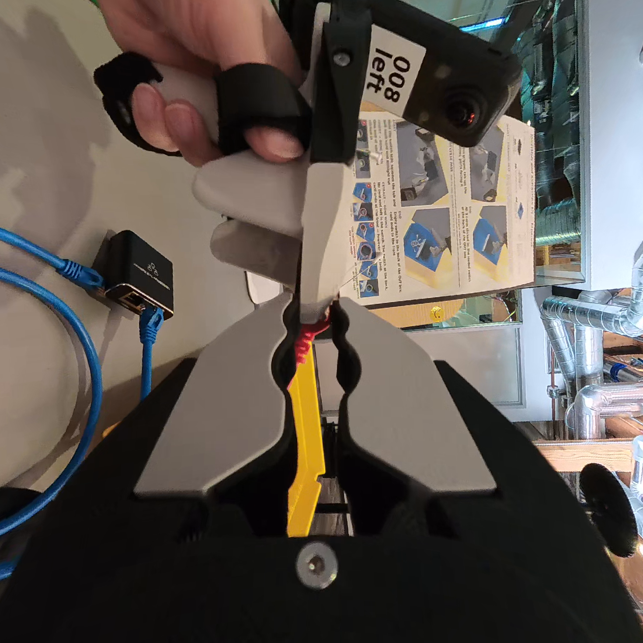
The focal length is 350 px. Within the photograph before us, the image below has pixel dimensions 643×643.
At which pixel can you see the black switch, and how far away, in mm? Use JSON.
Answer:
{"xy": [138, 276], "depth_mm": 261}

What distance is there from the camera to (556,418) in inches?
157.42

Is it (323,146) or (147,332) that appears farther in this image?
(147,332)

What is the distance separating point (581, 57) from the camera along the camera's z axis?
241.2 centimetres

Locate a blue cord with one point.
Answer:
[53,299]

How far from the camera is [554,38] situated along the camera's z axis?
3.175 meters

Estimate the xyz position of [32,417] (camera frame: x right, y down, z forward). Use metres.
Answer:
(-0.173, 0.057, 0.212)

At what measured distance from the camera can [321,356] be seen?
4418 mm

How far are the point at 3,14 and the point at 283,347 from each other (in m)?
0.286

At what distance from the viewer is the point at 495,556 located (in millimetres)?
54

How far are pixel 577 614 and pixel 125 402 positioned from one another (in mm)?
308

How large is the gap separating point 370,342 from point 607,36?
3.476 meters

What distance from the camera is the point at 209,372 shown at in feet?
0.299

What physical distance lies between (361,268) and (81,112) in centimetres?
37.1

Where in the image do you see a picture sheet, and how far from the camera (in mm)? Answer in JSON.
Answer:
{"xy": [447, 217], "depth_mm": 553}

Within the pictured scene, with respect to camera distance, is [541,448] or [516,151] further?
[541,448]

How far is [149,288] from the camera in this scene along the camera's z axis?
271 millimetres

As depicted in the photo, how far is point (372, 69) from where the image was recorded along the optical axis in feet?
0.614

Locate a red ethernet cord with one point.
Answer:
[306,342]

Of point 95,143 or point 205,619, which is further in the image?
point 95,143

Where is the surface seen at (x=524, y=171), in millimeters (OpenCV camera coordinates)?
(362, -268, 625)
